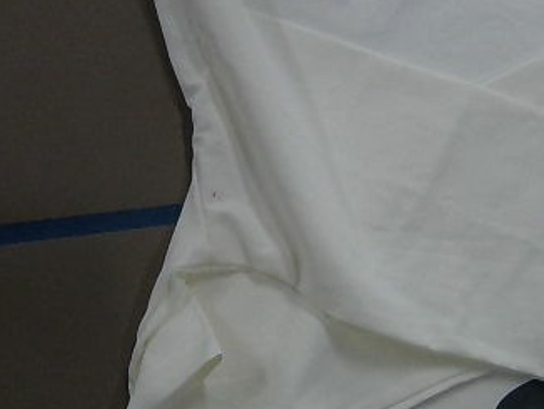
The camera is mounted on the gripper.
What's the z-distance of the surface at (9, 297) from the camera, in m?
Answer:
Roughly 0.376 m from the viewpoint.
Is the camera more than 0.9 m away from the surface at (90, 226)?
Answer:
No
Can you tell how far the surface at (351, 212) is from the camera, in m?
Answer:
Around 0.387 m.
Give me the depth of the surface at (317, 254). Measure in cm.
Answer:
I'd say 37.7 cm.
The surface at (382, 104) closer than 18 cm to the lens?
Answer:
No
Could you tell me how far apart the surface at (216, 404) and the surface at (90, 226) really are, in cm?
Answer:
Roughly 10.6 cm.
